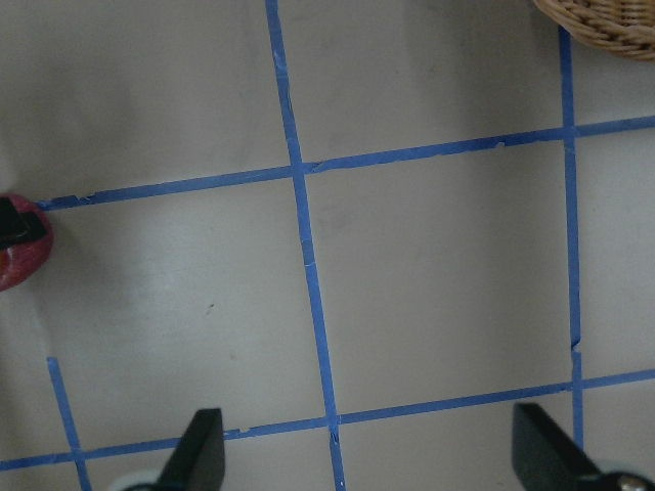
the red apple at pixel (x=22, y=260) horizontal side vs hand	left
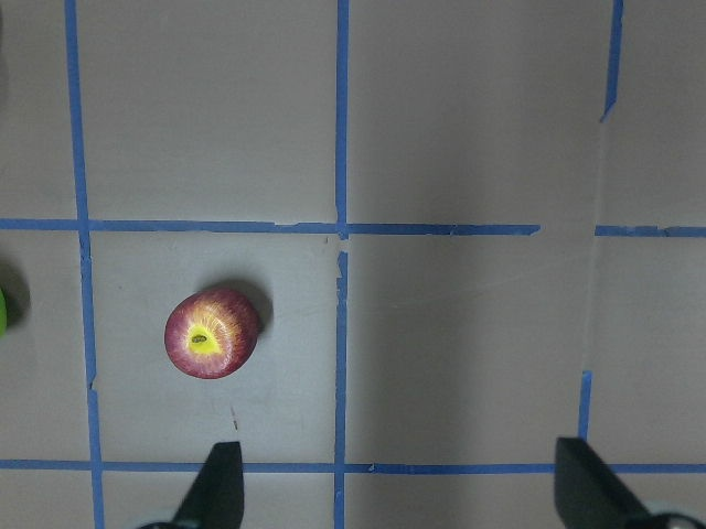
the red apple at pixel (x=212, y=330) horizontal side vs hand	left
